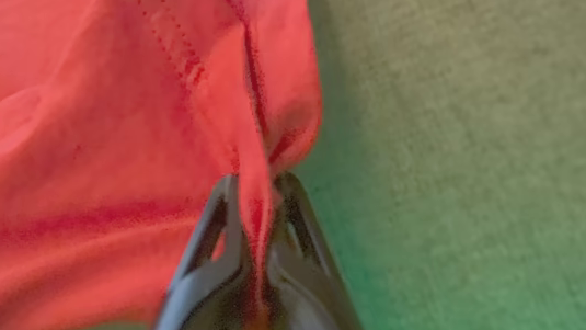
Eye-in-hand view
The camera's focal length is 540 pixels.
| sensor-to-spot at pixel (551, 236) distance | 9.9 centimeters. |
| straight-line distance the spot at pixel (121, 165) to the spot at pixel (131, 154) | 0.4 centimeters. |
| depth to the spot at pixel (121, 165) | 12.3 centimeters. |
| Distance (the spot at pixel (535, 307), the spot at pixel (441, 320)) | 1.6 centimeters. |
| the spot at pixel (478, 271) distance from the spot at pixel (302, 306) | 4.2 centimeters. |
